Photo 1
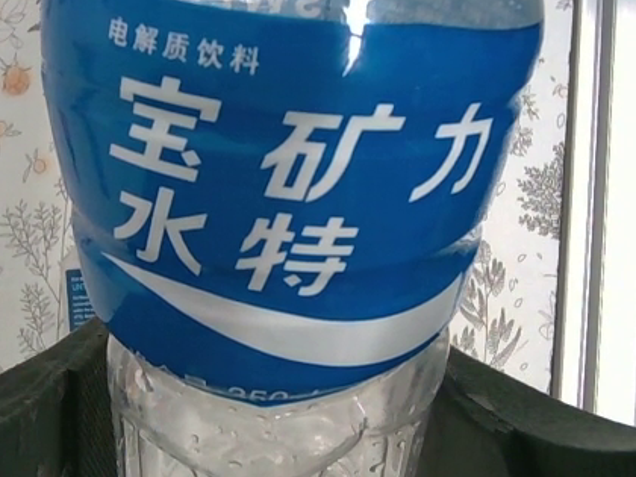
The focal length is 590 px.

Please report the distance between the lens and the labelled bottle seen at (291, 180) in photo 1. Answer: 6.0 cm
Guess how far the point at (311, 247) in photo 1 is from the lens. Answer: 6.4 cm
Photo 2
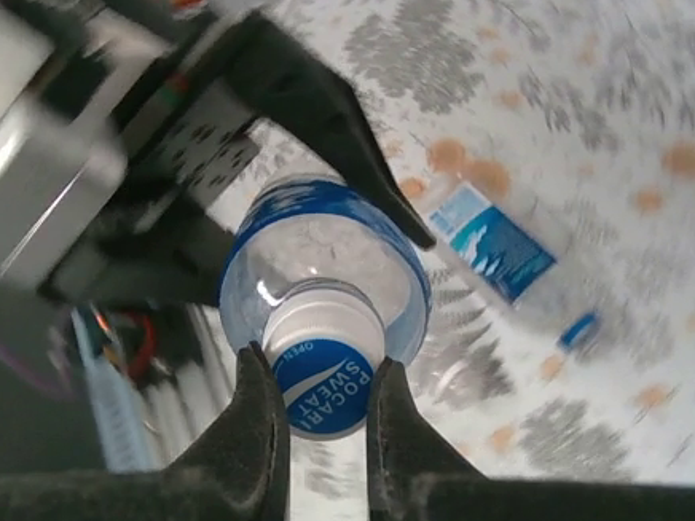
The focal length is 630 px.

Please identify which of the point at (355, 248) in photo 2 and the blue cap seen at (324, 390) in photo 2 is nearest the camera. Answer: the blue cap seen at (324, 390) in photo 2
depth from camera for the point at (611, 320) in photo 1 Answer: 34.1 cm
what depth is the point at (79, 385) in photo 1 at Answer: 9.5 cm
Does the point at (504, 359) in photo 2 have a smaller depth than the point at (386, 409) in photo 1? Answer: no
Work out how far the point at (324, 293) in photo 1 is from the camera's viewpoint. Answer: 6.7 cm
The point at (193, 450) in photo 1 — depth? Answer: 8.2 cm
